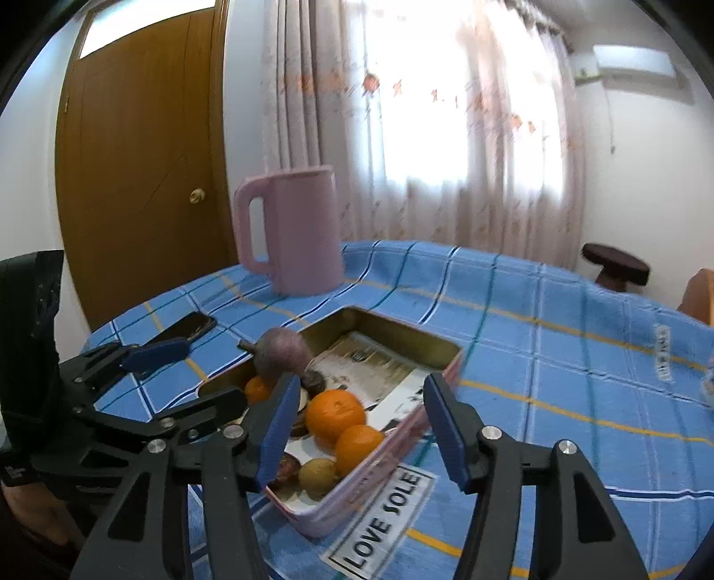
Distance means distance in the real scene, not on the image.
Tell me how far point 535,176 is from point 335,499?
2039 millimetres

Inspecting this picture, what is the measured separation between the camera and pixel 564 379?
231 mm

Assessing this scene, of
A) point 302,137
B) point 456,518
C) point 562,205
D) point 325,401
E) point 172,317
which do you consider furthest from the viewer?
point 562,205

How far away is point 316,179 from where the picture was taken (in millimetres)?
395

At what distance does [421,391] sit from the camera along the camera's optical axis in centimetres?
24.5

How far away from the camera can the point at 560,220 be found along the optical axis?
1.599 m

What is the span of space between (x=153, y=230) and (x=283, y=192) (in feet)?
2.636

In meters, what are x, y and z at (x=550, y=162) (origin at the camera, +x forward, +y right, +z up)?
(1.421, 1.376, 1.049)

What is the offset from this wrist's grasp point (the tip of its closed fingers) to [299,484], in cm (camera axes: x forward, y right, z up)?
(3.5, -4.5, -9.2)

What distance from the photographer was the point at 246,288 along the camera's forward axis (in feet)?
1.582

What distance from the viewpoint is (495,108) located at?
1.070 m

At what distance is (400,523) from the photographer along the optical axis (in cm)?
13.6

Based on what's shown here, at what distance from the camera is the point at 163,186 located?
0.775 meters

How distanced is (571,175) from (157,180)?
2.613 meters

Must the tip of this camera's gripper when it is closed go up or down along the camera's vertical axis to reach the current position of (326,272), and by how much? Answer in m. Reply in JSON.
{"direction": "up", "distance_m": 0.095}

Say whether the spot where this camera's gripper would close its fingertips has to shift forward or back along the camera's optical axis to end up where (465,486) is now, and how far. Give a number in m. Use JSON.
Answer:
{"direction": "back", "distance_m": 0.066}

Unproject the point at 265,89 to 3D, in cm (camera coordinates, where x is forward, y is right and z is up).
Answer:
(71.2, -34.1, 78.8)

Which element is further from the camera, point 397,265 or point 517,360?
point 397,265

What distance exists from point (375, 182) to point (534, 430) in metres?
1.065

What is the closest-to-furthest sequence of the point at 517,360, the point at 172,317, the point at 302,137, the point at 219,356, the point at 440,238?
the point at 517,360, the point at 219,356, the point at 172,317, the point at 302,137, the point at 440,238

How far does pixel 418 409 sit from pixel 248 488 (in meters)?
0.139

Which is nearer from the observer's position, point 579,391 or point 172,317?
point 579,391

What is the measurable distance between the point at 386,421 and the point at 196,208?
107.2 cm

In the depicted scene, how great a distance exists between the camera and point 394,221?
1.178 meters

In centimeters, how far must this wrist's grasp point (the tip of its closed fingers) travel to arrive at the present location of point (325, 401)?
7.9

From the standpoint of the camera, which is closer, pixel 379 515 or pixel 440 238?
pixel 379 515

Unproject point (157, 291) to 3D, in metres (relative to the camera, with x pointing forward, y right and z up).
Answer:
(0.884, -0.815, 0.062)
